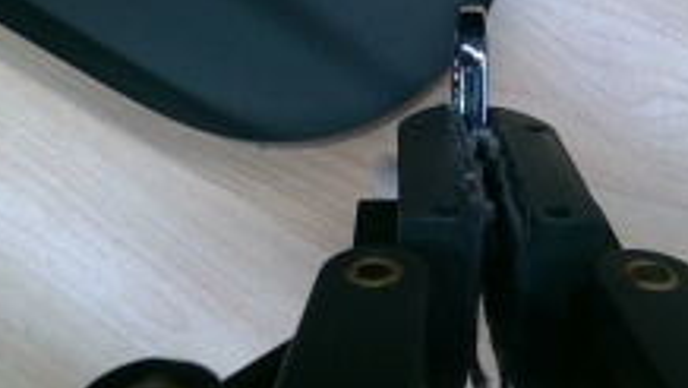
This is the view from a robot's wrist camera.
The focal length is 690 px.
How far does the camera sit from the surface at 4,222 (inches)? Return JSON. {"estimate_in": 10.1}
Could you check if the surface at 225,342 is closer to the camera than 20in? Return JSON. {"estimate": true}
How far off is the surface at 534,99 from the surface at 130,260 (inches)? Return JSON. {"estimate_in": 6.1}
